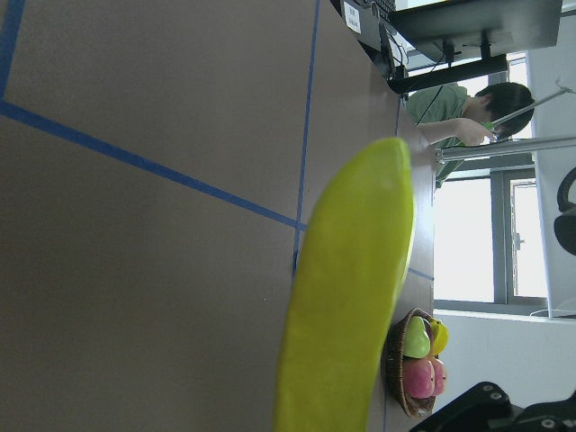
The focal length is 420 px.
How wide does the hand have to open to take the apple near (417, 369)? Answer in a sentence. The real-world width of the apple near (417, 369) is close to 6.7 centimeters.
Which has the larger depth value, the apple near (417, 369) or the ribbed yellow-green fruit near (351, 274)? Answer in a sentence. Out of the apple near (417, 369) and the ribbed yellow-green fruit near (351, 274), the one further from the camera is the apple.
